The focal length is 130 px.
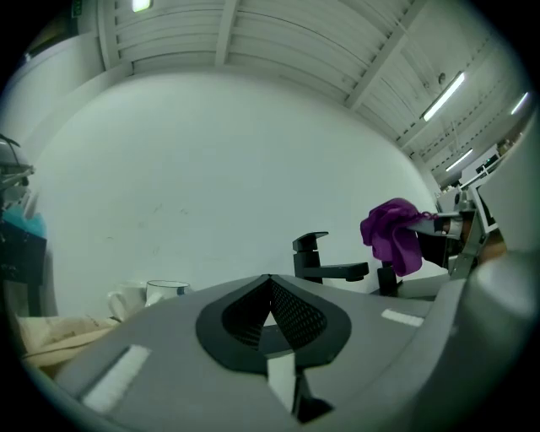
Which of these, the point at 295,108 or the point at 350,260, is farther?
the point at 295,108

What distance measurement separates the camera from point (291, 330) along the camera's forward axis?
7.1 centimetres

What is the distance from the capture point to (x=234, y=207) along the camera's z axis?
309 millimetres

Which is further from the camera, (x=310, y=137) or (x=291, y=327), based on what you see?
(x=310, y=137)

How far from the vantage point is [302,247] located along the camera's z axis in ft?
0.782

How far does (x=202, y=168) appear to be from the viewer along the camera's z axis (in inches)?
12.90

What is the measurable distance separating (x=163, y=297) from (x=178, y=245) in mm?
124

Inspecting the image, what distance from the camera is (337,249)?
344mm

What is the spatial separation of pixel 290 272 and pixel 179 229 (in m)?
0.272

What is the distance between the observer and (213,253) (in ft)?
0.827

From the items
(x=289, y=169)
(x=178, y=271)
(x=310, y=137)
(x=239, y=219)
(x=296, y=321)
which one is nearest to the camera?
(x=296, y=321)

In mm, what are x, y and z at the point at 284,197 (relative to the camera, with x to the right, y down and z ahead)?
(41, -50, 366)

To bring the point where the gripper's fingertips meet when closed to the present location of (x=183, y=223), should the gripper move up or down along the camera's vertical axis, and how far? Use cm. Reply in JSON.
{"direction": "up", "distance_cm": 3.3}

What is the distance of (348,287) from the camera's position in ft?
0.989

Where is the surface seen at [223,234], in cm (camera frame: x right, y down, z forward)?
(-10.7, 4.5, 27.5)

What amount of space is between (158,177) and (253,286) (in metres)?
0.383

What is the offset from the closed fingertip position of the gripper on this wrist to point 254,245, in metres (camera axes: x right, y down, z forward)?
(-0.045, 0.019, 0.175)

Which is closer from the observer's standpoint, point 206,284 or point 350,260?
point 206,284

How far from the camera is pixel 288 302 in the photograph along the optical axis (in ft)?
0.251

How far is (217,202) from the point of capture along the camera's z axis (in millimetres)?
301

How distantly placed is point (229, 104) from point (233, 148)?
1.274 feet

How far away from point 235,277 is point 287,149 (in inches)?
18.37

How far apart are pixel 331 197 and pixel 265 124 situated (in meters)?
0.431

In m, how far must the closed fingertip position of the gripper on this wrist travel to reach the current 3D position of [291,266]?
0.196

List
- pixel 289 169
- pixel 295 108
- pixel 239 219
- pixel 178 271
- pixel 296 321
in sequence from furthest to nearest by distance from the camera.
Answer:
pixel 295 108, pixel 289 169, pixel 239 219, pixel 178 271, pixel 296 321

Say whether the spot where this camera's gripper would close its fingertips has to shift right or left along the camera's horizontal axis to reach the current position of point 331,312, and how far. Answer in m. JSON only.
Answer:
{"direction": "right", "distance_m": 0.020}

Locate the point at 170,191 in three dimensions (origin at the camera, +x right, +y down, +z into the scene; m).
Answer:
(-0.254, -0.057, 0.274)
